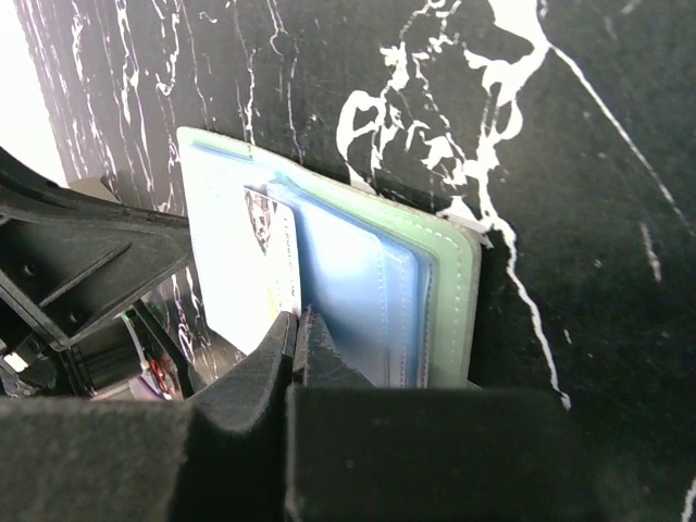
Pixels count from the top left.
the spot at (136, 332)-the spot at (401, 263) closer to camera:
the spot at (401, 263)
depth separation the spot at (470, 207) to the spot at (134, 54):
13.7 cm
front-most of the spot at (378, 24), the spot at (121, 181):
the spot at (378, 24)
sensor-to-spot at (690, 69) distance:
6.7 cm
